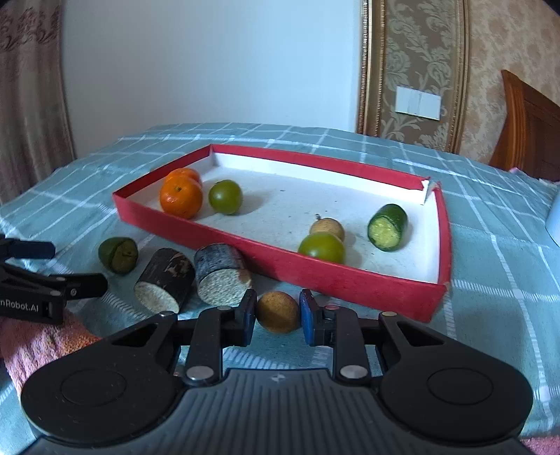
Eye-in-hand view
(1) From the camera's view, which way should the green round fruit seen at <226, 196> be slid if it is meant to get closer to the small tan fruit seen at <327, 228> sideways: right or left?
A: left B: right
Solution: B
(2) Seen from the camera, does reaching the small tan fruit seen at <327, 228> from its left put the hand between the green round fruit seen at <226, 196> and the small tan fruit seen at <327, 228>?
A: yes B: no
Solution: A
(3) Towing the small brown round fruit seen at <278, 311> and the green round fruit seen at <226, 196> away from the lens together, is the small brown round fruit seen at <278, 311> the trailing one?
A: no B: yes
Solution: B
